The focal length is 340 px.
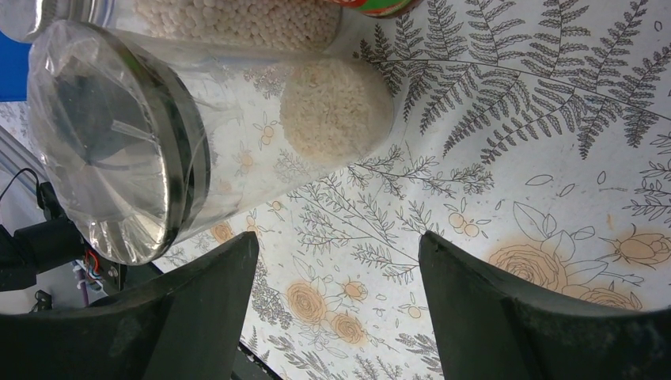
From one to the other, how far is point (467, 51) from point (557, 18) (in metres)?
0.04

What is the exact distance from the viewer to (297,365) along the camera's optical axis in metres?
0.32

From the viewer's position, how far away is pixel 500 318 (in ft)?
0.24

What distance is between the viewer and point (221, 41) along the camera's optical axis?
0.15 m

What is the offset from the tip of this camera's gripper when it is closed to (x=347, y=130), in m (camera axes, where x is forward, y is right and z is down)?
(0.023, 0.005, -0.050)

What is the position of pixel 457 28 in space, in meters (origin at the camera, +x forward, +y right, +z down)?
(0.177, 0.062, -0.086)

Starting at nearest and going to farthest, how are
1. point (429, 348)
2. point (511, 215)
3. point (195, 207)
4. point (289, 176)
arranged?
point (195, 207), point (289, 176), point (511, 215), point (429, 348)

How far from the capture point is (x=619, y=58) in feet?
0.49

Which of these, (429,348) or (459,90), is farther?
(429,348)

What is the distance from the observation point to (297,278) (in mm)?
290

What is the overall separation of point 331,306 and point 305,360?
0.08 m

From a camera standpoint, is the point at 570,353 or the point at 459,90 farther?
the point at 459,90

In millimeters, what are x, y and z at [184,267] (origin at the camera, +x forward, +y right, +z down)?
(101, -46, 22)

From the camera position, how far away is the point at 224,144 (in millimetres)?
98

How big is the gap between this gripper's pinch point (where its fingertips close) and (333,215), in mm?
103

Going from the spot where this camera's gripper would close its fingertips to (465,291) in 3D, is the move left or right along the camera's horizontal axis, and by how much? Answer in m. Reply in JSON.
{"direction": "right", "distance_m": 0.036}

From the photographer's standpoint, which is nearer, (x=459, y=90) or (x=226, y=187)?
(x=226, y=187)

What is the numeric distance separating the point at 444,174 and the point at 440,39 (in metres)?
0.07

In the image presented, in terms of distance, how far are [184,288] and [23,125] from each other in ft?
1.97

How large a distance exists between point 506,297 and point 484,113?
0.432 ft

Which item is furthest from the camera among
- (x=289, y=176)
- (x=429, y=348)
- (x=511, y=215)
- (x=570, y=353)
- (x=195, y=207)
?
(x=429, y=348)

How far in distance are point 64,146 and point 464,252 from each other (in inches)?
5.00

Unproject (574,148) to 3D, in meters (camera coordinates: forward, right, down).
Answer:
(0.166, 0.115, -0.022)

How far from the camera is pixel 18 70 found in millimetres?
350

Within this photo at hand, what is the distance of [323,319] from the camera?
0.29 metres

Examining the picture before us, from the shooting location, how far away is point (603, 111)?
156mm

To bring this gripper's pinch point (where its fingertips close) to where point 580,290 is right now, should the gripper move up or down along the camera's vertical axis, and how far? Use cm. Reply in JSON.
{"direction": "down", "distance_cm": 3.4}
